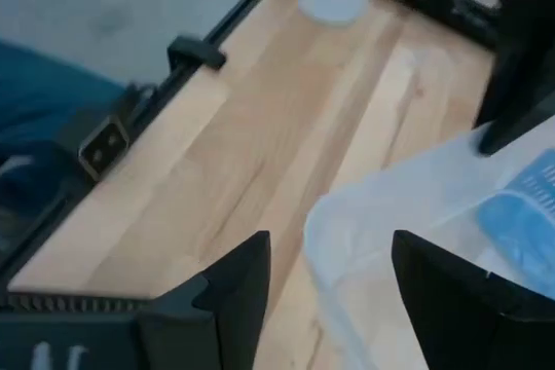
### Should the hand be moved left or right to match up with the blue basket at [550, 222]?
Right

### What's the approach-axis offset to the blue basket at [550, 222] from the fingertips?
Approx. 22.4 cm

